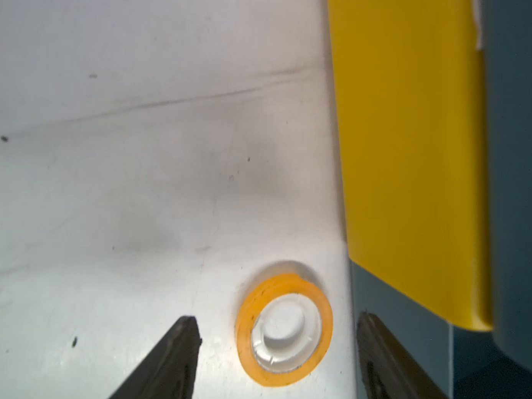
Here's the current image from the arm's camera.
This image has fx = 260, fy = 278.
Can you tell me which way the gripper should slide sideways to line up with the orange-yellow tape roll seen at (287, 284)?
right
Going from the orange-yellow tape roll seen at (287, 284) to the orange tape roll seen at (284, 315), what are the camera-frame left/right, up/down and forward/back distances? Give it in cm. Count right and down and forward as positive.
(-0.1, 1.9, 0.7)
